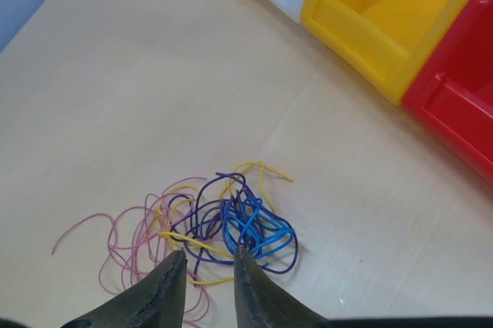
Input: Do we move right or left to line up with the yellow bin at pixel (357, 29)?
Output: Right
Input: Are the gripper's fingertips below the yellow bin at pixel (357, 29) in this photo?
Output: Yes
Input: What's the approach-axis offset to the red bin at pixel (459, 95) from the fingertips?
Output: Around 9.3 cm
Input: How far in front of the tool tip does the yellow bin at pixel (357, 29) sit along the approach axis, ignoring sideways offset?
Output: Around 17.4 cm
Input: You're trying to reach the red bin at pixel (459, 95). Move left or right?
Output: Right
